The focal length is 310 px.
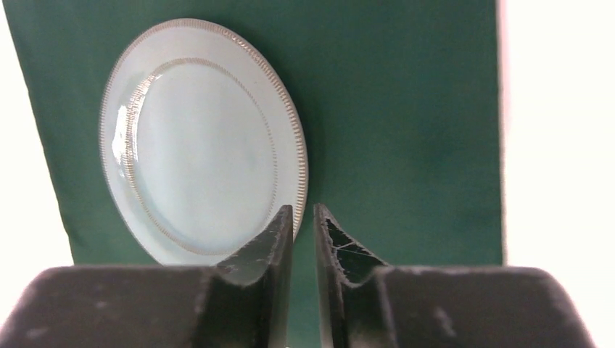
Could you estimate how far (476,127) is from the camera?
0.182m

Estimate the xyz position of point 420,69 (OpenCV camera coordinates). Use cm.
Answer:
(6.9, -6.3, 18.8)

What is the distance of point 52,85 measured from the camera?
336 mm

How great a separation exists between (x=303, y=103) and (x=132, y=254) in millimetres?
260

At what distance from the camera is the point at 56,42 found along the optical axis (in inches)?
12.65

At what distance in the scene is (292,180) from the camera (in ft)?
0.744

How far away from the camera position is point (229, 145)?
0.252 metres

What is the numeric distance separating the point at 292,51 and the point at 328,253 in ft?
0.559

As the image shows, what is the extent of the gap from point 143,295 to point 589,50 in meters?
0.219

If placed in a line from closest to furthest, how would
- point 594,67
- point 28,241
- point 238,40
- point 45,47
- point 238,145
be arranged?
point 594,67 < point 238,40 < point 238,145 < point 45,47 < point 28,241

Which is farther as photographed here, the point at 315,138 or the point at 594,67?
the point at 315,138

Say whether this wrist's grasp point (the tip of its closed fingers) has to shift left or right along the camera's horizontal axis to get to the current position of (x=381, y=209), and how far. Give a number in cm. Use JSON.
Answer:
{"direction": "right", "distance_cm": 5.3}

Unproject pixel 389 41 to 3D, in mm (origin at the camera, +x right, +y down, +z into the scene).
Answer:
(52, -82, 192)

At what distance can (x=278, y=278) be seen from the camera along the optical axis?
7.3 cm

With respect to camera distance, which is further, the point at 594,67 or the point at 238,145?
the point at 238,145

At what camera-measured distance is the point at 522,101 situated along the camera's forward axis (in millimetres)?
174

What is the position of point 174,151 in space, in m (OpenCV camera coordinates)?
(-0.116, -0.021, 0.277)

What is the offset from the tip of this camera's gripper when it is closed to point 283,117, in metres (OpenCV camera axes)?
(-0.014, -0.057, 0.070)

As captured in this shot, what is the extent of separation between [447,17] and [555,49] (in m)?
0.058

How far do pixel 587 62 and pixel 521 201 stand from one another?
79 mm

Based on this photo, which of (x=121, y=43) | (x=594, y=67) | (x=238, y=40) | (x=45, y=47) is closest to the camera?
(x=594, y=67)

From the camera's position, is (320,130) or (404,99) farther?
(320,130)

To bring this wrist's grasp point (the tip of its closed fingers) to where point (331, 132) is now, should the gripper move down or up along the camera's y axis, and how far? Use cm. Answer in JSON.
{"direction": "up", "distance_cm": 4.7}

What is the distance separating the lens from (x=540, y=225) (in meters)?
0.182

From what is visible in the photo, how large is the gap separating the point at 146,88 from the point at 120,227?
161 millimetres

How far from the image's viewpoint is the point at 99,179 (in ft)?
1.100

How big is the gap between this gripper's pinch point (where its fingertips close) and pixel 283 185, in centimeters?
8.6
